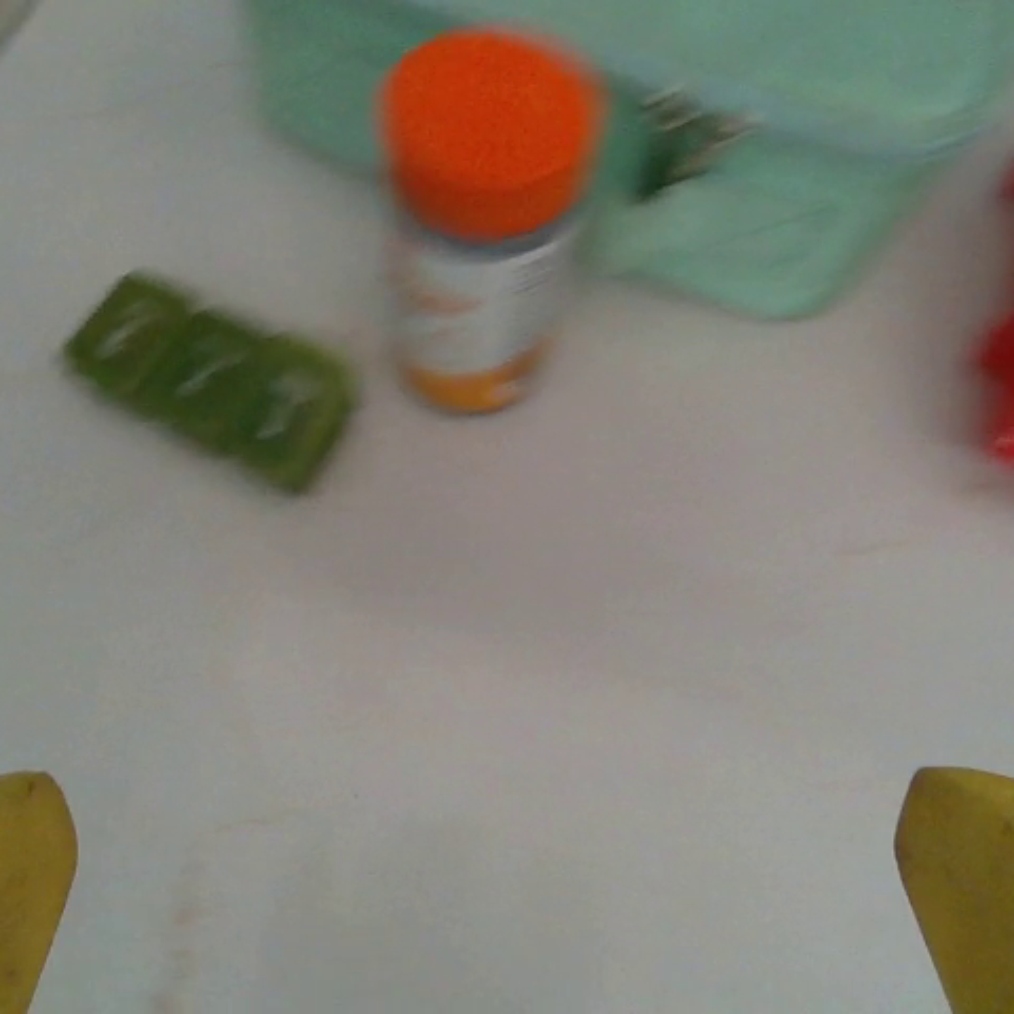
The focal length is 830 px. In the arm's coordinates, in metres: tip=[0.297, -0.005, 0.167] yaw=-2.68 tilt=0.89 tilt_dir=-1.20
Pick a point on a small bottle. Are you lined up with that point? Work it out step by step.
Small bottle: at (486, 212)
Spot straight below the gripper: (431, 860)
Gap right in the image ≈ 0.008 m
Gap up in the image ≈ 0.137 m
Image right, in the arm's axes = (cos(yaw), sin(yaw)) = (cos(-2.68), sin(-2.68)) = (-0.895, -0.445)
Image up, in the arm's axes = (-sin(yaw), cos(yaw)) = (0.445, -0.895)
Move = gap right * image right + gap up * image up = 0.008 * (-0.895, -0.445) + 0.137 * (0.445, -0.895) = (0.054, -0.126) m
Target = tip + move = (0.297, -0.005) + (0.054, -0.126) = (0.351, -0.131) m
Length of the move = sqrt(0.054^2 + (-0.126)^2) = 0.137 m
Lined up (within 0.02 m)? 0.137 >= 0.02, so no
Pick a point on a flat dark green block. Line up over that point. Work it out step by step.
Flat dark green block: at (210, 383)
Spot straight below the gripper: (431, 860)
Gap right in the image ≈ -0.071 m
Gap up in the image ≈ 0.138 m
Image right, in the arm's axes = (cos(yaw), sin(yaw)) = (cos(-2.68), sin(-2.68)) = (-0.895, -0.445)
Image up, in the arm's axes = (-sin(yaw), cos(yaw)) = (0.445, -0.895)
Move = gap right * image right + gap up * image up = -0.071 * (-0.895, -0.445) + 0.138 * (0.445, -0.895) = (0.125, -0.092) m
Target = tip + move = (0.297, -0.005) + (0.125, -0.092) = (0.422, -0.097) m
Length of the move = sqrt(0.125^2 + (-0.092)^2) = 0.155 m
Lined up already (within 0.02 m)? 0.155 >= 0.02, so no
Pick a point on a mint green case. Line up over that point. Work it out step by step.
Mint green case: at (810, 146)
Spot straight below the gripper: (431, 860)
Gap right in the image ≈ 0.104 m
Gap up in the image ≈ 0.185 m
Image right, in the arm's axes = (cos(yaw), sin(yaw)) = (cos(-2.68), sin(-2.68)) = (-0.895, -0.445)
Image up, in the arm's axes = (-sin(yaw), cos(yaw)) = (0.445, -0.895)
Move = gap right * image right + gap up * image up = 0.104 * (-0.895, -0.445) + 0.185 * (0.445, -0.895) = (-0.011, -0.212) m
Target = tip + move = (0.297, -0.005) + (-0.011, -0.212) = (0.286, -0.217) m
Length of the move = sqrt((-0.011)^2 + (-0.212)^2) = 0.212 m
Lined up already (within 0.02 m)? 0.212 >= 0.02, so no
